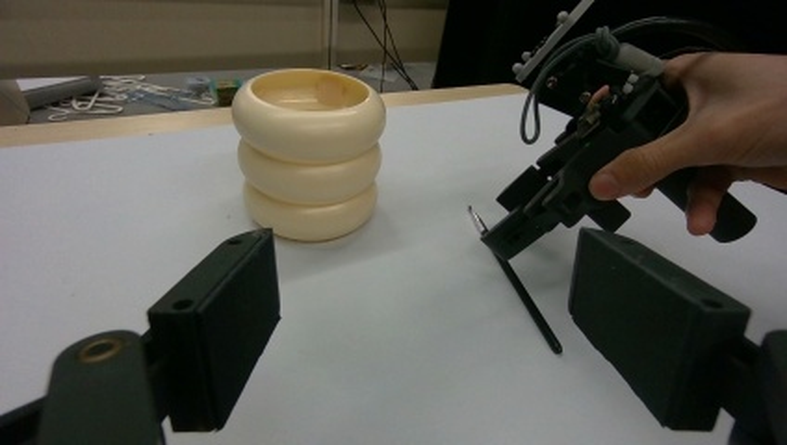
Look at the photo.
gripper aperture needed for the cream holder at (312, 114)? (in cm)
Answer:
roughly 9.5 cm
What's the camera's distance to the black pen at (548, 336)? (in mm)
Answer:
roughly 250 mm
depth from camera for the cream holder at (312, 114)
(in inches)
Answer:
roughly 9.6 in
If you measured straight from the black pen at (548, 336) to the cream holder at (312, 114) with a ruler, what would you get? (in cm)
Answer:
roughly 20.0 cm
